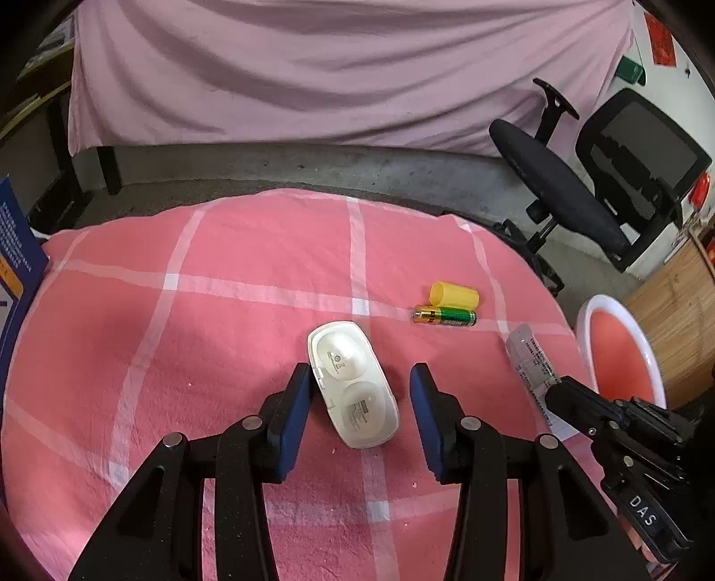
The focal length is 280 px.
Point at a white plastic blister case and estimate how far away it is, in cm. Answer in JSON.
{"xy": [352, 389], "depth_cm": 11.2}
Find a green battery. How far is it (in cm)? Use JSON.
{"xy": [444, 316], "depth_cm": 15.1}
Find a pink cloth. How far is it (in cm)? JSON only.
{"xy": [335, 67], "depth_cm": 54.1}
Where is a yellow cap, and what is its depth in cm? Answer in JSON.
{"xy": [454, 294], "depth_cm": 15.7}
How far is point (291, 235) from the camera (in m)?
0.16
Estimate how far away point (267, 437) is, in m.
0.07
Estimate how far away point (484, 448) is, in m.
0.06
